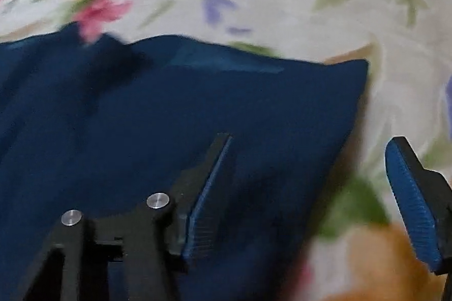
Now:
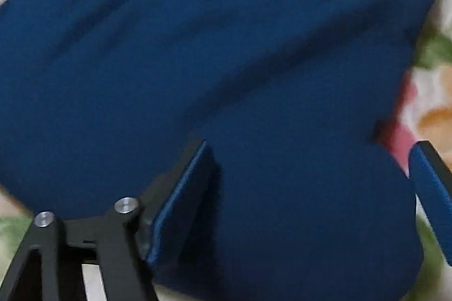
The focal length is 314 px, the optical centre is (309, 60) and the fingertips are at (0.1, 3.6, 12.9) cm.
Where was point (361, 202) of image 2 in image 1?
out of view
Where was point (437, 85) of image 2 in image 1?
[340, 262]
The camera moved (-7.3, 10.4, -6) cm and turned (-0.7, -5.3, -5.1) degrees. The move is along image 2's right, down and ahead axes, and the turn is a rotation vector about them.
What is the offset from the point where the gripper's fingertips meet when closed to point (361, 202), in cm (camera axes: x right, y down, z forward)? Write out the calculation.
In image 1: out of view, so can't triangulate
Depth by eye: about 13.8 cm
Right of the camera: about 2.5 cm
Down from the camera: about 6.8 cm
Offset = (right, down, depth) - fingertips = (2.5, 6.8, 13.8) - (0.1, 3.6, 12.9) = (2.4, 3.2, 0.9) cm
Would closing now pinch that exact spot? no
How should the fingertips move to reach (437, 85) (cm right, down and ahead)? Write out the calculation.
In image 1: (340, 262)
Lens distortion: too large to triangulate
Depth by eye: about 22.3 cm
Right of the camera: about 9.6 cm
Down from the camera: about 1.9 cm
Offset = (right, down, depth) - fingertips = (9.6, 1.9, 22.3) - (0.1, 3.6, 12.9) = (9.5, -1.7, 9.4) cm
Would closing now pinch that exact spot? no
